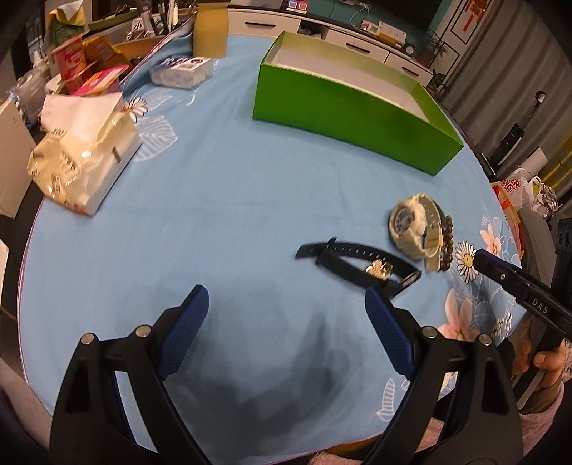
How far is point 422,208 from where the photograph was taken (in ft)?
0.555

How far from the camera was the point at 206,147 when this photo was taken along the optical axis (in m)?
0.198

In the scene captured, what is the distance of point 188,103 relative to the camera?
0.738 feet

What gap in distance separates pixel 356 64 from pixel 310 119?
0.703 ft

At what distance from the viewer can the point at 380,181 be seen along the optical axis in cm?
23.2

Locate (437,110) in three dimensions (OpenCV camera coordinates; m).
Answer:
(0.245, -0.188, 0.255)

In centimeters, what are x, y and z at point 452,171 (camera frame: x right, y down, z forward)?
(30.1, -10.0, 30.3)

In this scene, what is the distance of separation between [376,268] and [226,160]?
16.5 centimetres

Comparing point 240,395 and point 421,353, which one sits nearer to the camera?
point 421,353

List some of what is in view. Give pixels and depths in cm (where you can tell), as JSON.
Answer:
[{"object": "yellow jar", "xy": [211, 28]}, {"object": "black watch", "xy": [353, 259]}, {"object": "tissue pack", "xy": [85, 157]}, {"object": "wrapped white pack", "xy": [180, 72], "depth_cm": 22.0}, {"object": "bag", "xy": [518, 186]}]

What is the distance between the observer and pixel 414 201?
176 millimetres

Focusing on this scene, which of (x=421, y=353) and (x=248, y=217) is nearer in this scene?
(x=421, y=353)

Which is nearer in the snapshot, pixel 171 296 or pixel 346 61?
pixel 171 296

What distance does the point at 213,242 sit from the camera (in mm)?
159

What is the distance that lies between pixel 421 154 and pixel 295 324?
10.14 inches

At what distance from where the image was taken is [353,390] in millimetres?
127

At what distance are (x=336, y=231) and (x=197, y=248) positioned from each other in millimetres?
115

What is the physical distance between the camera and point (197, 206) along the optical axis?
0.554 ft
